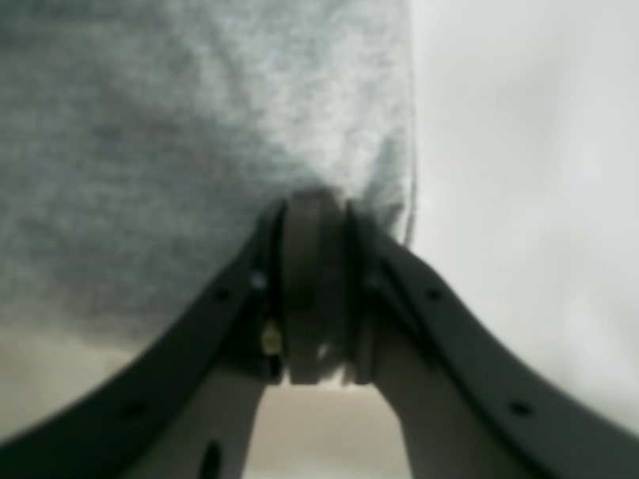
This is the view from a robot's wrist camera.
[INFO] the spot at (602,122) distance from lens: 4.7 inches
[INFO] the spot at (628,382) depth value: 4.3 inches
[INFO] estimated depth of the spot at (480,236): 4.9 inches
[INFO] the spot at (622,32) depth value: 4.8 inches
[INFO] straight-line distance the spot at (630,46) to the spot at (602,122): 0.9 inches
[INFO] estimated depth of the spot at (450,187): 5.0 inches
[INFO] dist the spot at (450,187) to the spot at (460,222): 0.4 inches
[INFO] depth reading for the spot at (460,222): 5.0 inches
